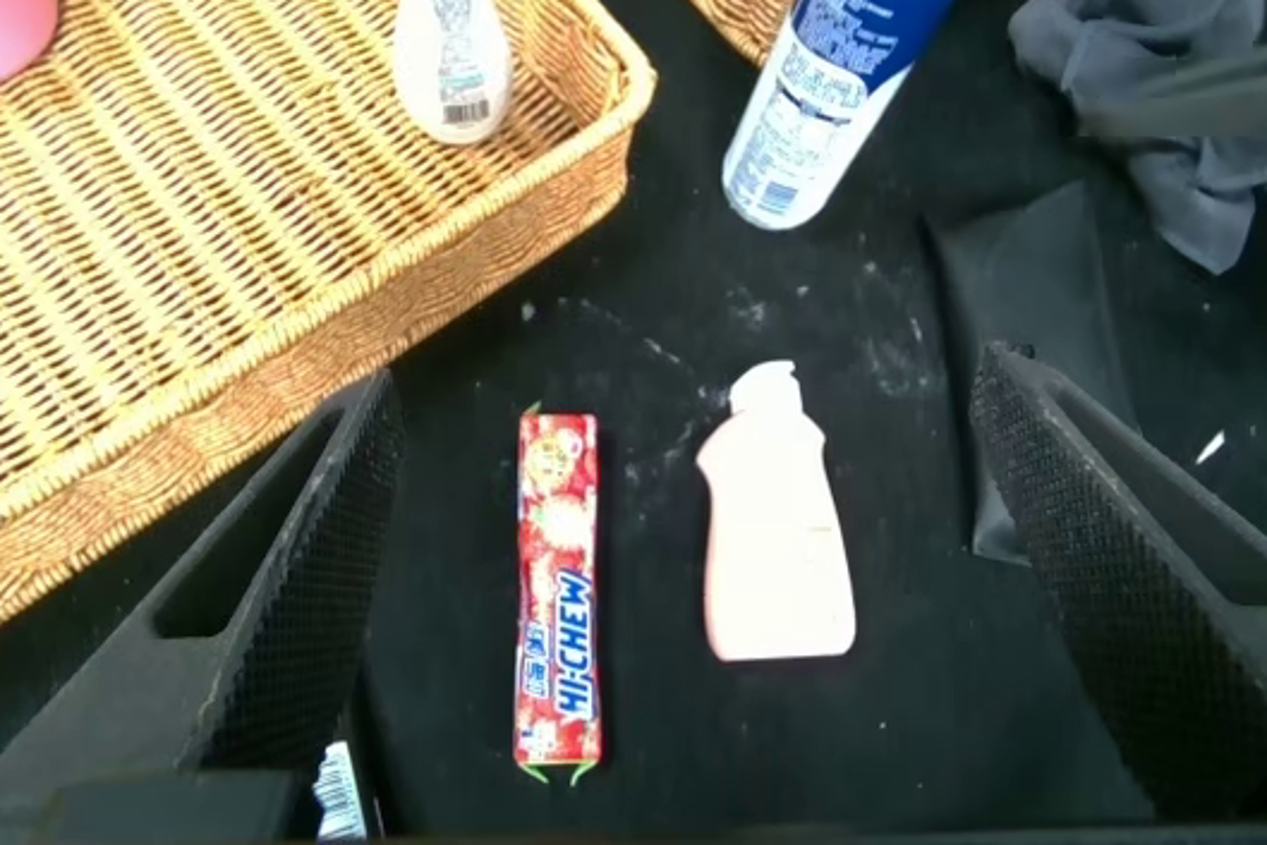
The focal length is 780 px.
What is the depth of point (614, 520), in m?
0.309
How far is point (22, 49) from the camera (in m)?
0.321
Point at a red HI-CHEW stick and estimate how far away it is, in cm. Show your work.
Location: (556, 736)
Endpoints: (556, 415), (556, 764)
Size in pixels = 764 - 415 = 349 px
Actual size ≈ 12.5 cm
Depth = focal length · actual size / size in pixels = 780 · 12.5 / 349 = 27.9 cm
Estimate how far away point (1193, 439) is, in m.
0.358
